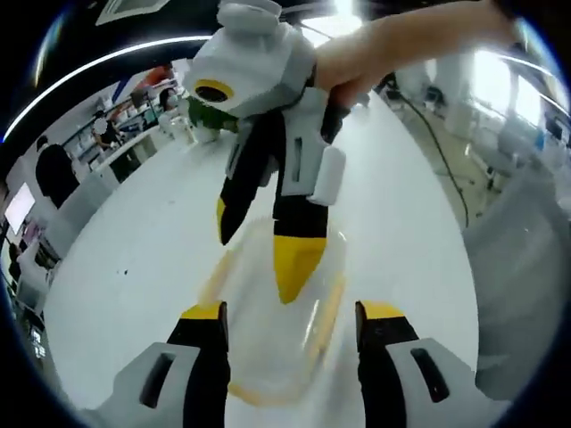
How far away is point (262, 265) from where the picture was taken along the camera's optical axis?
249 millimetres

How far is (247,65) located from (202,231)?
29.6cm

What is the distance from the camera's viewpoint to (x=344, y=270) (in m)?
0.226

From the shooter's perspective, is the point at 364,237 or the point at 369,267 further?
the point at 364,237

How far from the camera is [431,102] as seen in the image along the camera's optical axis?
8.136 feet

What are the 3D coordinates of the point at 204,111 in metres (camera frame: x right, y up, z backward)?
(-0.282, 0.335, -0.504)

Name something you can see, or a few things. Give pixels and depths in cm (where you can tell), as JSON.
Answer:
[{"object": "clear container", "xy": [277, 334]}, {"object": "white table", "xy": [144, 259], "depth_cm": 28.0}]

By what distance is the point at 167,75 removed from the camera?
3.204 metres

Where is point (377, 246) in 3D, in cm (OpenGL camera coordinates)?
(12.0, -4.4, -24.2)

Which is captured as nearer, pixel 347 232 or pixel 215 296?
pixel 215 296

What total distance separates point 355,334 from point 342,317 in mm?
26

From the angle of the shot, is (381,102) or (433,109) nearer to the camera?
(381,102)

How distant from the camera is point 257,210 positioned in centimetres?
33.1

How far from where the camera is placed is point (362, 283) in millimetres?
208

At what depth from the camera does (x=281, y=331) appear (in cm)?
18.2

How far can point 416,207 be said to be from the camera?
0.281 meters

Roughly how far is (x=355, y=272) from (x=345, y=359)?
110 millimetres

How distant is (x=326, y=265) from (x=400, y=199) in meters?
0.188
